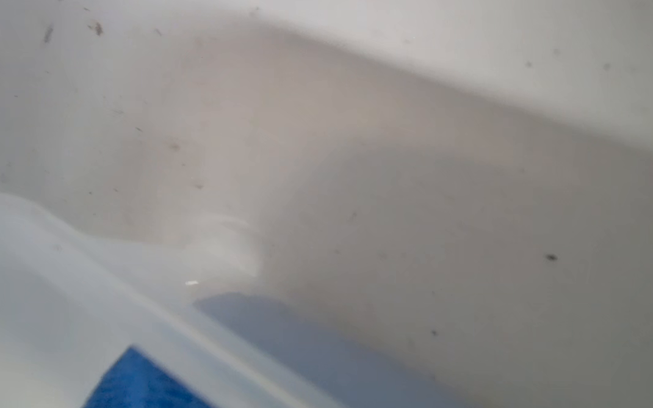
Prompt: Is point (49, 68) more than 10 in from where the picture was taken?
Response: no

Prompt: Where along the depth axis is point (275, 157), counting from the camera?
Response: 114 mm

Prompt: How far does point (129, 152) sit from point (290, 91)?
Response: 58 mm

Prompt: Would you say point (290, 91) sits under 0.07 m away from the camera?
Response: no

